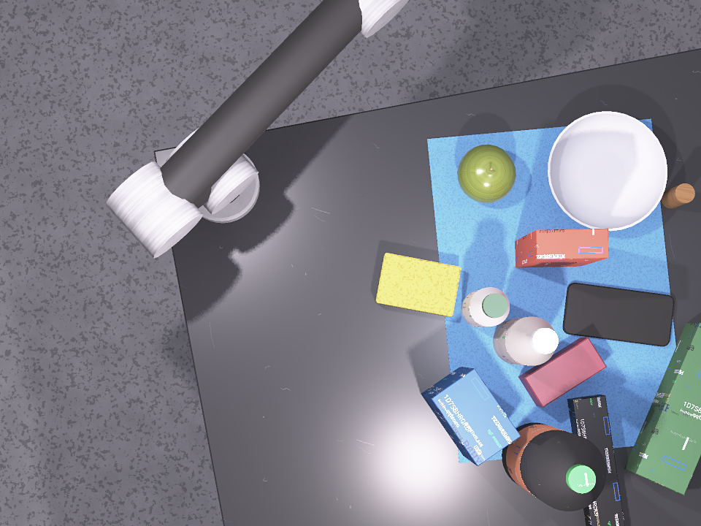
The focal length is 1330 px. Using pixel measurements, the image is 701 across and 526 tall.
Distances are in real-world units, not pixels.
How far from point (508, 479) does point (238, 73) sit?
3.284ft

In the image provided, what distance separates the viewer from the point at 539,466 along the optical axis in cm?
151.4

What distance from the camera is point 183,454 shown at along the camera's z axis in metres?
2.375

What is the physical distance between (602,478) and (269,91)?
0.584m

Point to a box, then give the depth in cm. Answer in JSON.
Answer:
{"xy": [673, 420], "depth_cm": 170.4}

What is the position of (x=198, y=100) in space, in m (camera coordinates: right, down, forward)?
(-0.276, -0.294, 2.416)

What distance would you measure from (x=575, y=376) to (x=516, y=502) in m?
0.188

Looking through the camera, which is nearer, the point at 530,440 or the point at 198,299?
the point at 530,440

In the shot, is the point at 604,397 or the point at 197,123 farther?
the point at 197,123

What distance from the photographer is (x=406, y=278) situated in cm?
174.1

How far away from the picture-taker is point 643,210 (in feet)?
5.761

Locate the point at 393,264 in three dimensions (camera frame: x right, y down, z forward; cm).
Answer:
(5.7, 0.2, 174.1)

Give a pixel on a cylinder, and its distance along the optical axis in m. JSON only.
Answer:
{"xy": [677, 196], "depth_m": 1.720}

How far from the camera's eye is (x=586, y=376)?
5.629ft

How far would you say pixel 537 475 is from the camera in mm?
1516

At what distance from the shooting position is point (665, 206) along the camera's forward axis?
5.860ft

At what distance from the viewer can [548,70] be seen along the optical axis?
2437 mm

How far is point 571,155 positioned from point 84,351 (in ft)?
3.354

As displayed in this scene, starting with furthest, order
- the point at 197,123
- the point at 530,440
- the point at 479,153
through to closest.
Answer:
the point at 197,123
the point at 479,153
the point at 530,440
